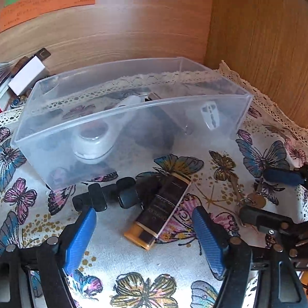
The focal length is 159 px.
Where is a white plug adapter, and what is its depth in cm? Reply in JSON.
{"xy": [209, 114], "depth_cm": 15.1}
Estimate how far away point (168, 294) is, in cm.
9.1
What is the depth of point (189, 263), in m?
0.107
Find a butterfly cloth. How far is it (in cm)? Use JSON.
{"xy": [139, 261], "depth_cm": 10.8}
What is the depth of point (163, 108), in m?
0.121
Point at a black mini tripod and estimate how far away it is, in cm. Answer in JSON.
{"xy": [106, 194], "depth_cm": 13.2}
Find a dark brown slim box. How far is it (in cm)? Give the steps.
Location: (161, 208)
Edge pixels: (150, 200), (171, 215)
Size in the image = sqrt((171 - 150)^2 + (215 - 200)^2) = 26 px
Real size: about 2.2 cm
Depth = focal length * real size / size in the image = 159 * 2.2 / 26 = 13.5 cm
